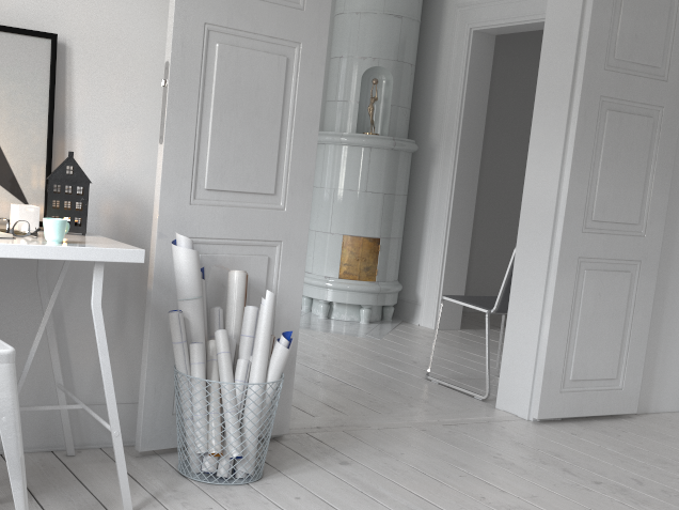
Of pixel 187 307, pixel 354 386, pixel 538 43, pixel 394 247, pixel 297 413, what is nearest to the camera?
pixel 187 307

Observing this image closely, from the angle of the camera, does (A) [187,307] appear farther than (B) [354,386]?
No

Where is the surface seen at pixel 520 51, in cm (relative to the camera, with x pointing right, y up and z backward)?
(150, 169, -812)

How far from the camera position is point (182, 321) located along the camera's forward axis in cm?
305

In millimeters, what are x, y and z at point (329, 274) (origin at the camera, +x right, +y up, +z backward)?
(-75, -139, -6814)

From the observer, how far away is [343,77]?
22.3 feet

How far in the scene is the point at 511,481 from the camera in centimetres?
344

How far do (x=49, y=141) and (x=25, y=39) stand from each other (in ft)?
1.06

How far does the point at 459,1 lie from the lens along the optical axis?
6881 millimetres

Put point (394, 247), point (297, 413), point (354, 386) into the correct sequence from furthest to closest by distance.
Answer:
point (394, 247), point (354, 386), point (297, 413)

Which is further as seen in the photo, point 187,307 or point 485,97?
point 485,97

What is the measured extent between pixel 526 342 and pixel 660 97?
128 cm

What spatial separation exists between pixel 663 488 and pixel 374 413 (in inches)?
49.1

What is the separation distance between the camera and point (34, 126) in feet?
9.75

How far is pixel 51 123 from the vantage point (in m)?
2.99

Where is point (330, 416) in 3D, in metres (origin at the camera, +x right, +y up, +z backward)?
(-0.04, -0.70, -4.09)

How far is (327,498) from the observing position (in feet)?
9.92

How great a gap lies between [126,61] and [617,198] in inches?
94.1

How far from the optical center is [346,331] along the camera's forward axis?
21.1 feet

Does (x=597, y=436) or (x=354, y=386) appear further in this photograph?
(x=354, y=386)

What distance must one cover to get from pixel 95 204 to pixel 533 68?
5.78 m

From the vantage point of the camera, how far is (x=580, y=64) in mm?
4250

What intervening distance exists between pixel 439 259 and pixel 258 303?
3.61 metres
